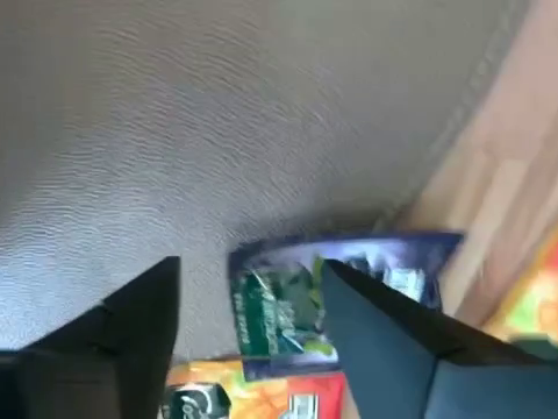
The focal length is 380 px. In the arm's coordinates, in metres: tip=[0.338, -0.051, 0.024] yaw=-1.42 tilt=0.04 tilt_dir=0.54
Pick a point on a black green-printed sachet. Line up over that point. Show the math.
Black green-printed sachet: pixel (308, 305)
Where the gripper would land: (256, 259)
Gap right in the image ≈ 0.018 m
Gap up in the image ≈ -0.017 m
Image right, in the arm's axes = (cos(yaw), sin(yaw)) = (cos(-1.42), sin(-1.42)) = (0.150, -0.989)
Image up, in the arm's axes = (-sin(yaw), cos(yaw)) = (0.989, 0.150)
Move = gap right · image right + gap up · image up = 0.018 · (0.150, -0.989) + (-0.017) · (0.989, 0.150) = (-0.014, -0.020) m
Goal = tip + move = (0.338, -0.051) + (-0.014, -0.020) = (0.324, -0.071) m
Length of the move = √((-0.014)² + (-0.020)²) = 0.024 m
Lined up before moving (within 0.02 m)? 0.024 ≥ 0.02, so no
